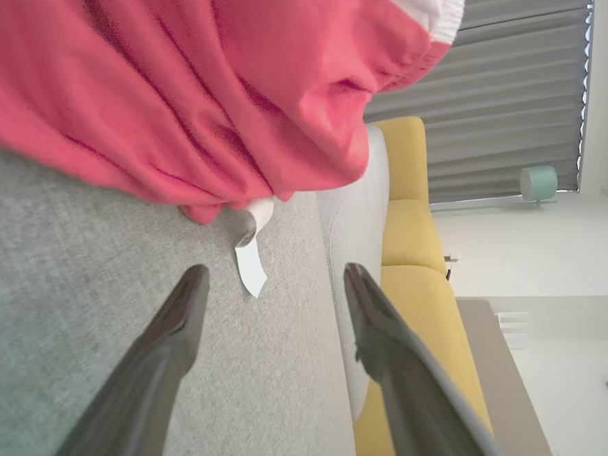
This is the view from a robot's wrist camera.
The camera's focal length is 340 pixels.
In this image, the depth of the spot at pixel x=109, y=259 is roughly 10.4 centimetres.
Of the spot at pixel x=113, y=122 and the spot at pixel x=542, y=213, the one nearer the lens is the spot at pixel x=113, y=122.
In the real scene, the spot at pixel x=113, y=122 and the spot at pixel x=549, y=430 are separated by 189.4 centimetres, point to point.
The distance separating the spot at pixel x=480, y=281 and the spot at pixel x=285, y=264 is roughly 215.4 centimetres.
